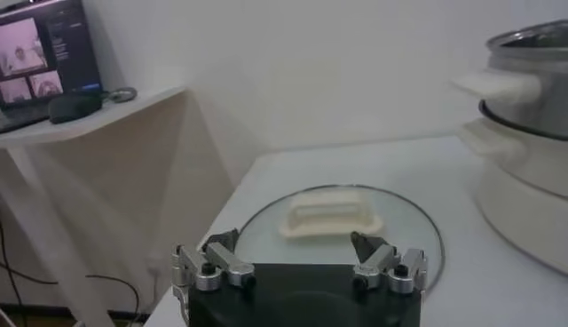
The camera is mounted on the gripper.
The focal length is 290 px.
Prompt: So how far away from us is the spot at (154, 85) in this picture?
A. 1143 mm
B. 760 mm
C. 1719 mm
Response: B

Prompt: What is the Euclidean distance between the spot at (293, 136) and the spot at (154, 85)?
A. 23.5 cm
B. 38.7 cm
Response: B

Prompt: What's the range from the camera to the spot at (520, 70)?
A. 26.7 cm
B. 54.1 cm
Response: A

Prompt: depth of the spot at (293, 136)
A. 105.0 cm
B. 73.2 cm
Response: B

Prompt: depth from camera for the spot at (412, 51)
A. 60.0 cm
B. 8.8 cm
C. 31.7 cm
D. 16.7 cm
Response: A

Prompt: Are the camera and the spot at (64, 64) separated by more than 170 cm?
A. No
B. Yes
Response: A

